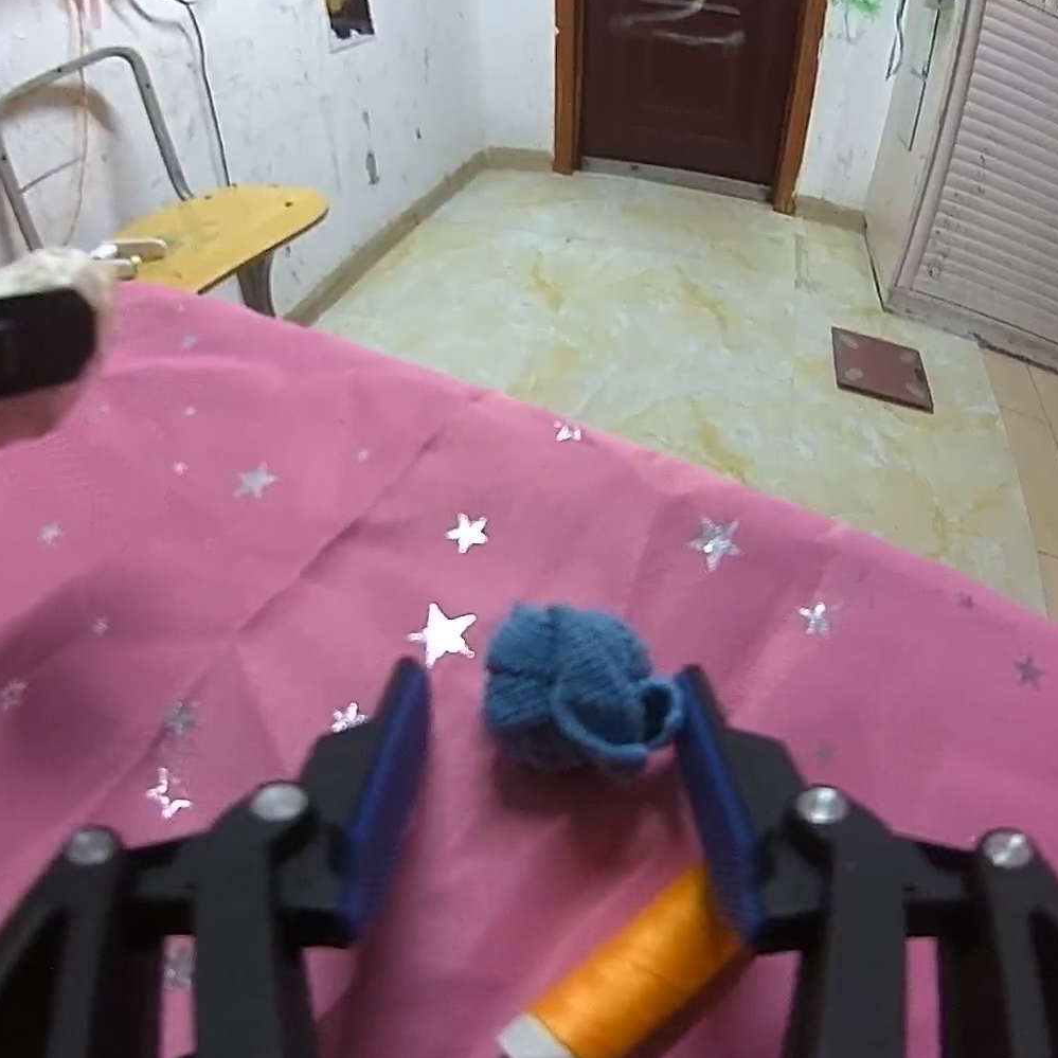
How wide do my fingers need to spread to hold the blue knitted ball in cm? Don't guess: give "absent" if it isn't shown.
A grasp on the blue knitted ball requires a jaw opening of about 3.5cm.
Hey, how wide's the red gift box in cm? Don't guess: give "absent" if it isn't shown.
absent
